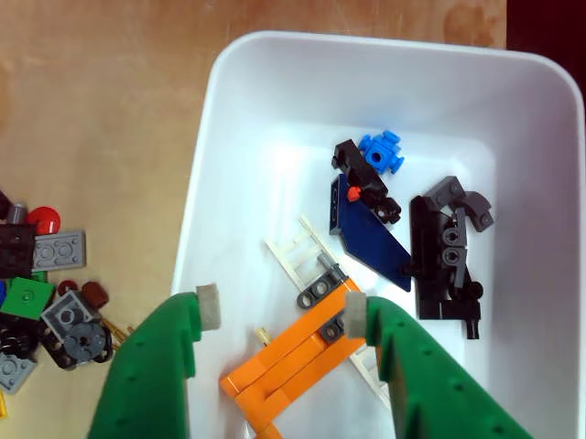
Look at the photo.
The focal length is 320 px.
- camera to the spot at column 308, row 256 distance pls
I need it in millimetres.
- Looks like 177mm.
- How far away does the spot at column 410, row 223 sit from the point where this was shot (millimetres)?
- Depth: 180mm.
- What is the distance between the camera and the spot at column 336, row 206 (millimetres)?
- The camera is 177mm from the spot at column 336, row 206.
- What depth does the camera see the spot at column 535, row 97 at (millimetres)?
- I'd estimate 145mm.
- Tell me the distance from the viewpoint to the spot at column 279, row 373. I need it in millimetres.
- The spot at column 279, row 373 sits about 157mm away.
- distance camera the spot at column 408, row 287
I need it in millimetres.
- Its depth is about 172mm.
